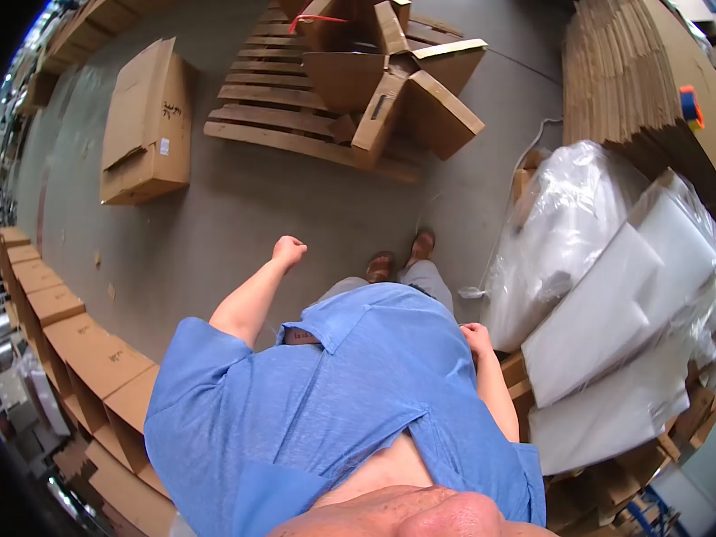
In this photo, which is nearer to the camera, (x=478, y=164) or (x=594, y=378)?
(x=594, y=378)

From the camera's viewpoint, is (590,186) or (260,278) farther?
(590,186)

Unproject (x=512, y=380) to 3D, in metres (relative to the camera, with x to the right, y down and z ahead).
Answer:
(0.643, 0.482, 0.965)

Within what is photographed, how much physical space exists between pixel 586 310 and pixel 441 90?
2.801 feet

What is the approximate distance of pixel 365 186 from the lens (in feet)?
4.337

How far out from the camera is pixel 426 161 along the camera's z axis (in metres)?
1.285

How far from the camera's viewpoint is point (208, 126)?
50.05 inches

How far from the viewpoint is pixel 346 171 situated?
1.275 m

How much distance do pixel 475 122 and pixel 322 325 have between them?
0.819 m

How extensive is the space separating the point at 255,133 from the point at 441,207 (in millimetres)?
1051

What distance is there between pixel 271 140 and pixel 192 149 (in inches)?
24.09

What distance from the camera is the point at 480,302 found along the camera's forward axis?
4.698ft

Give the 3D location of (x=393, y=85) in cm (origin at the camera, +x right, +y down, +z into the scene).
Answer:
(10.1, -58.9, 73.8)

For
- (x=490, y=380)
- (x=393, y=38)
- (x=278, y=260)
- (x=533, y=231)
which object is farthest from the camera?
(x=533, y=231)

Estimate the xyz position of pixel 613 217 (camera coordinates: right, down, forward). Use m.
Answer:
(0.907, -0.181, 0.654)

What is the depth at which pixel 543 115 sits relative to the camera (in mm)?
1181

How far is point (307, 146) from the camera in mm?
1238

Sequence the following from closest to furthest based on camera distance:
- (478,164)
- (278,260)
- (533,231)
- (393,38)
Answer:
1. (278,260)
2. (393,38)
3. (533,231)
4. (478,164)

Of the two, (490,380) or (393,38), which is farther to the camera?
(393,38)

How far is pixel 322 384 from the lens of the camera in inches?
9.10

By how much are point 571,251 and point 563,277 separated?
0.109 meters

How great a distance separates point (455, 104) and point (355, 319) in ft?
2.597

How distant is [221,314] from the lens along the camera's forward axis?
426 millimetres
